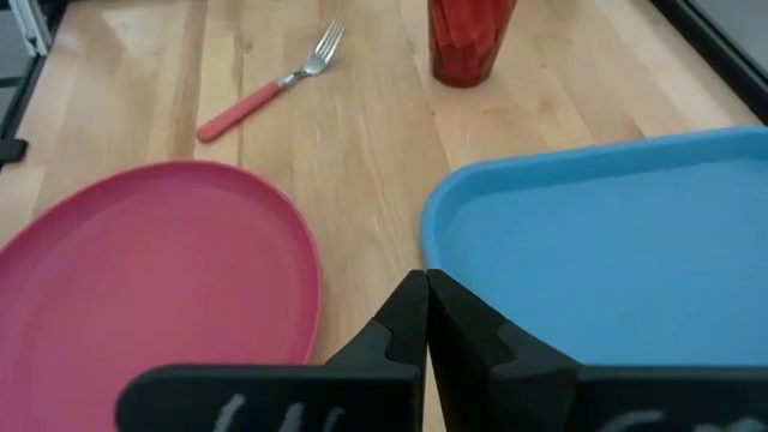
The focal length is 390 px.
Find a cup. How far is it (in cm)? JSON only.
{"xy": [468, 22], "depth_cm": 33.0}
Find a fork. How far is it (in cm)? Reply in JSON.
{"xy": [228, 119], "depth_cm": 37.4}
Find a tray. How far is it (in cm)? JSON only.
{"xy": [604, 239], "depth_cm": 30.1}
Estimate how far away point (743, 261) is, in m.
0.288
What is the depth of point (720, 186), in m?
0.322
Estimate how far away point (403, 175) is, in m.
0.340
